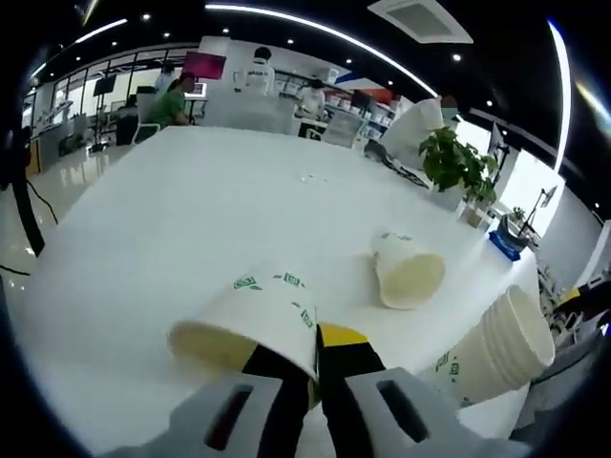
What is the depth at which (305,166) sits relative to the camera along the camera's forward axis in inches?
20.63

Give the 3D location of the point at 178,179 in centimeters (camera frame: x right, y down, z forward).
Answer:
(-23.6, -8.7, 29.6)

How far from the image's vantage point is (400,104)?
4477mm

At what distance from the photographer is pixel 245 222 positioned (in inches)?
9.80

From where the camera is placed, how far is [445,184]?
2.114 feet

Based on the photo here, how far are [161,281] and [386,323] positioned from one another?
0.701 feet

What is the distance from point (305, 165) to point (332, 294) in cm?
41.9

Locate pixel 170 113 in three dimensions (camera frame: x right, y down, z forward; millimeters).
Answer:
(-1235, -1020, 1238)

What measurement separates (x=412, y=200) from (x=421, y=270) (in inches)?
18.25

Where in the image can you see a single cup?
[258, 329]

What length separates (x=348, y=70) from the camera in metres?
3.963

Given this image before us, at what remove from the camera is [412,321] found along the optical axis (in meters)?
0.182

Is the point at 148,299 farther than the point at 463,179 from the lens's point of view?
No

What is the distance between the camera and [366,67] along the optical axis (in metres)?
3.689

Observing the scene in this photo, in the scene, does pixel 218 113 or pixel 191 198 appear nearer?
pixel 191 198

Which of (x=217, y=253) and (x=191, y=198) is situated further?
(x=191, y=198)

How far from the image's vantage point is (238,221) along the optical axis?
0.246 metres

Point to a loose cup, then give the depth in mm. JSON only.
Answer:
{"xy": [405, 272], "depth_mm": 171}

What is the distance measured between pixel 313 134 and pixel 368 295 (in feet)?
7.854
